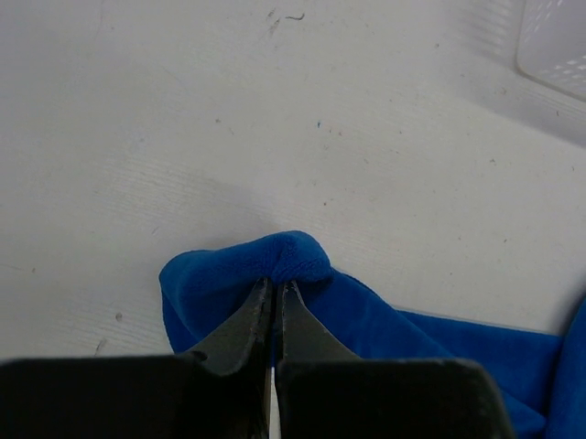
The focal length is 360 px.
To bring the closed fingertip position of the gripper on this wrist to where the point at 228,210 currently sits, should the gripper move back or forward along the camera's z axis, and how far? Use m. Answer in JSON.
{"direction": "forward", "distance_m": 0.110}

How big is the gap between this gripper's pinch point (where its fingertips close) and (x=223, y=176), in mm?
135

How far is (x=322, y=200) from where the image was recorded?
0.898 ft

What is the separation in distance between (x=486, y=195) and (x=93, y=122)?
31.3 cm

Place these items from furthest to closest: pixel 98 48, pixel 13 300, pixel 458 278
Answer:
pixel 458 278, pixel 98 48, pixel 13 300

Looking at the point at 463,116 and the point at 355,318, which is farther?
the point at 463,116

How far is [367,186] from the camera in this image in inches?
11.12

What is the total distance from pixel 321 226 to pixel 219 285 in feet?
0.390

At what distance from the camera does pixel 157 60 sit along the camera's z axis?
26.0 centimetres

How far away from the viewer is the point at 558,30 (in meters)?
0.264

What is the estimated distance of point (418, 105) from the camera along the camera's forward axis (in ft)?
0.983

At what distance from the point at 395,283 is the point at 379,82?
6.50 inches

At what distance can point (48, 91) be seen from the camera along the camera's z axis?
0.797 feet

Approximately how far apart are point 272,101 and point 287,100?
12mm

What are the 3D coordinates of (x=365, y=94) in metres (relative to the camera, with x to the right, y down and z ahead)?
(0.055, -0.105, 0.291)

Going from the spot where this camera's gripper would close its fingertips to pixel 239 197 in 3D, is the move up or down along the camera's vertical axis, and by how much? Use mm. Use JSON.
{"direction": "up", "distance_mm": 43}

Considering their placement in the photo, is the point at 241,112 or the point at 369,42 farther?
the point at 369,42

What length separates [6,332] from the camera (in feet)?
0.730

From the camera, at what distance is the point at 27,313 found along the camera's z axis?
0.226 metres

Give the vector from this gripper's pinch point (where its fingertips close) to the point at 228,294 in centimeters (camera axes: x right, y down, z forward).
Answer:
(-2.5, 1.0, 2.1)

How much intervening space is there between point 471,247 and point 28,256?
326 millimetres

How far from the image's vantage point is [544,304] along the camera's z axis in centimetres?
30.4

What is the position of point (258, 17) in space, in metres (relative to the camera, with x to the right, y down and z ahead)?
(-0.032, -0.162, 0.280)

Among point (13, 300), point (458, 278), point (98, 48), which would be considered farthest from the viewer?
point (458, 278)

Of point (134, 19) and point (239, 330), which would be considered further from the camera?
point (134, 19)

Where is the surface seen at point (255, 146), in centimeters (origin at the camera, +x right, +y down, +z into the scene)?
(-3.2, -5.7, 26.8)

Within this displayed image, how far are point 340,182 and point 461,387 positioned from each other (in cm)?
25.1
